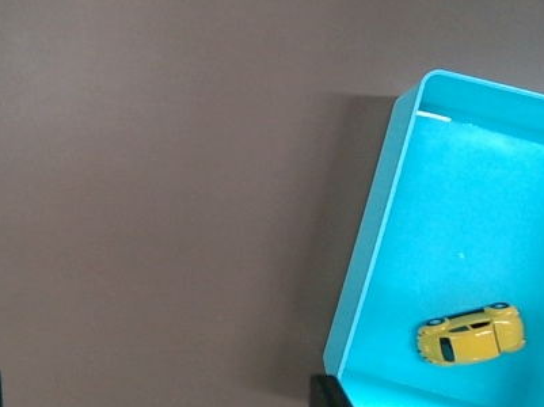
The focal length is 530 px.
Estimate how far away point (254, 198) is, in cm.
56.6
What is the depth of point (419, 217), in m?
0.558
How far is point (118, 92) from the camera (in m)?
0.568
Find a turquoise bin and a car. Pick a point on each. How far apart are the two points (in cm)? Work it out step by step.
Turquoise bin: at (497, 202), depth ~ 55.1 cm
Car: at (482, 334), depth ~ 52.9 cm
Offset across the image ~ 13.6 cm
Depth offset = 55.1 - 52.9 = 2.2 cm
Distance = sqrt(offset across the image**2 + depth offset**2) = sqrt(13.6**2 + 2.2**2) = 13.8 cm
